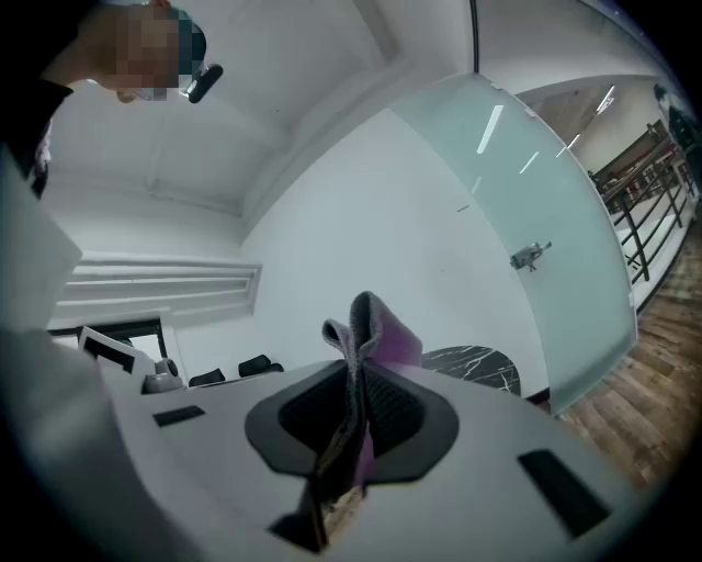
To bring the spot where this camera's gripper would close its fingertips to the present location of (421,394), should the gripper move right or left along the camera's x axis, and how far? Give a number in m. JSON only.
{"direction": "right", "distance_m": 0.035}

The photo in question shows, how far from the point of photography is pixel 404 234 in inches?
40.99

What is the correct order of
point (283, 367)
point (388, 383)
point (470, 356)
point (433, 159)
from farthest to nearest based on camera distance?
point (283, 367)
point (433, 159)
point (470, 356)
point (388, 383)

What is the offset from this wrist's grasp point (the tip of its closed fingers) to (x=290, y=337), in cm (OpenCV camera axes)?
(-63.1, 52.4, 142.2)

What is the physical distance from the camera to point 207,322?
1373mm

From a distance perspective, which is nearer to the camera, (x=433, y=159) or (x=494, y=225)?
(x=494, y=225)

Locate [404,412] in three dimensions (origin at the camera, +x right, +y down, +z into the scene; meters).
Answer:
(0.023, 0.061, 0.063)

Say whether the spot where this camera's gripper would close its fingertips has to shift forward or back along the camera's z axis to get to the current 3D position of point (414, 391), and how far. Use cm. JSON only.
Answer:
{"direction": "back", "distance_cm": 4.5}

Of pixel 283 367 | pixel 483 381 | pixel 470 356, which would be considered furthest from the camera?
pixel 283 367

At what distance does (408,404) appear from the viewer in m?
0.06

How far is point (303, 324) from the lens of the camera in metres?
1.45

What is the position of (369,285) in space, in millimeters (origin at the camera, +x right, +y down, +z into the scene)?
(101, 48, 1155)

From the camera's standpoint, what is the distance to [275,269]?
163.6 cm

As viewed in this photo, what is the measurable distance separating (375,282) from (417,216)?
1.699 feet

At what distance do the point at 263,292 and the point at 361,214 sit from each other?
1368 mm

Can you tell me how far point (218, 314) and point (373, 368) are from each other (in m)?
2.06

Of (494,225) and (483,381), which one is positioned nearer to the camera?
(483,381)

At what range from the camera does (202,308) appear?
134.1 cm

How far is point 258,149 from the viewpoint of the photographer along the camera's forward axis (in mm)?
1763

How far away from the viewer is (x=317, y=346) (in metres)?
1.37

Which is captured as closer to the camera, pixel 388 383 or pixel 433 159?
pixel 388 383

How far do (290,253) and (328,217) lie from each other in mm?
525

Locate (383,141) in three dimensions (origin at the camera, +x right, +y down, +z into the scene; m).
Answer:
(0.229, -1.106, 1.093)

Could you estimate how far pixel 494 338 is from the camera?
0.76 metres

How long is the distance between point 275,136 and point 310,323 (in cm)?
231.5

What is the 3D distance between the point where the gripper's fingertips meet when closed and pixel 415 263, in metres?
0.99

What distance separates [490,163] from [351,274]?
1.22 m
